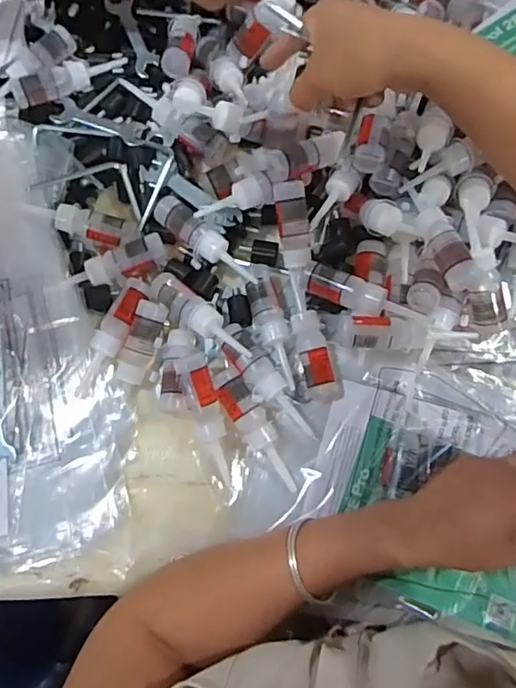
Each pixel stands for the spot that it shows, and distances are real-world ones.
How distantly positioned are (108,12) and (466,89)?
0.410 meters

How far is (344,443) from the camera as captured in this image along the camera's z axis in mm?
453

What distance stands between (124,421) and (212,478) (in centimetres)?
8.8

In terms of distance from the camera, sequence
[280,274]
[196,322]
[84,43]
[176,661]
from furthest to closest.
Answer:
[84,43] > [280,274] > [196,322] > [176,661]

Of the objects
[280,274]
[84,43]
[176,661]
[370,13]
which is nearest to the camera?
[370,13]

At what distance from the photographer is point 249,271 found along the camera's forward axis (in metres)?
0.470

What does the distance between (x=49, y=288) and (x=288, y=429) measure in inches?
9.63

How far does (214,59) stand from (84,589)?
1.544 feet

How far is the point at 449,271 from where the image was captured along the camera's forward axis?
43.0 centimetres

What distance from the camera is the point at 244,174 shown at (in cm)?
46.7

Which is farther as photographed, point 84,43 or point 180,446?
point 84,43

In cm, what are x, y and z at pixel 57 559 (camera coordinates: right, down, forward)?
(-16.3, 17.5, 44.5)

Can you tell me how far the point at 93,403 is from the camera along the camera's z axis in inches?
18.35

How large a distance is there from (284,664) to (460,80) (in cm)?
36.1

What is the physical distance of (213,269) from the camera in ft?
1.601

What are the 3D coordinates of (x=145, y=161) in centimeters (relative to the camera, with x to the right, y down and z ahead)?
(-10.6, -17.1, 51.3)

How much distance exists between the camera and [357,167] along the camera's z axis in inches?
17.88

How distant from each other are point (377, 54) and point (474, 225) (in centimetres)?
16.8

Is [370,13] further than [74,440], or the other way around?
[74,440]

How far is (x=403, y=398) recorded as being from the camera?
0.448m

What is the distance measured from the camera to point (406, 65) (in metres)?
0.318

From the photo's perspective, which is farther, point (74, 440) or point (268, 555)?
point (74, 440)

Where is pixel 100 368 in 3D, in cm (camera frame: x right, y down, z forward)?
(-13.6, 2.1, 47.1)
